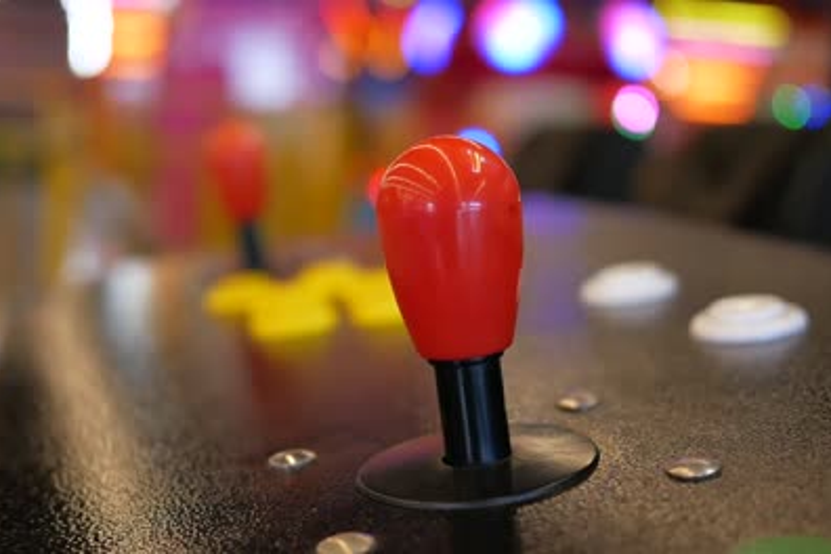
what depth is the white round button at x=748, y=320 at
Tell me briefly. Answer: About 18.7 inches from the camera.
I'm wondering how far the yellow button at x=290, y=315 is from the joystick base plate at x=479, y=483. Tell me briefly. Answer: Estimated: 8.9 inches.
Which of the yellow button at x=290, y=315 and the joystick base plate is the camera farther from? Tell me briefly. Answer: The yellow button sits farther back.
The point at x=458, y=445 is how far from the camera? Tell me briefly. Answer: It's about 15.1 inches away.
